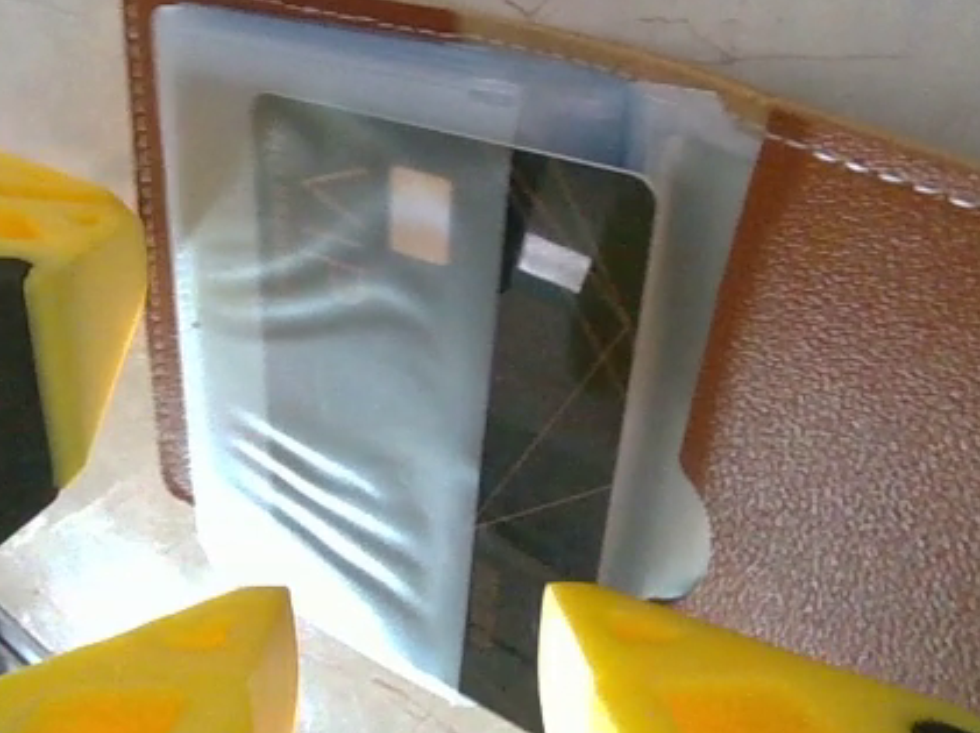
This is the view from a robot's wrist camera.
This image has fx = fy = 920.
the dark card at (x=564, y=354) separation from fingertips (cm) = 4
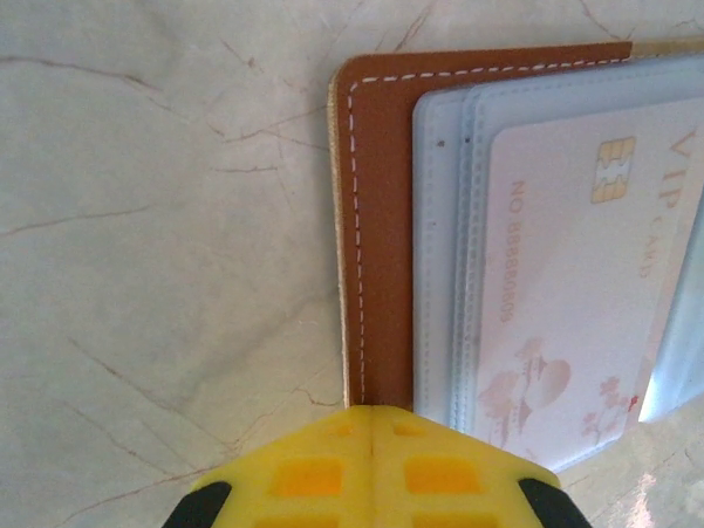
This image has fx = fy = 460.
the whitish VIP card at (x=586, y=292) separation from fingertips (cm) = 5
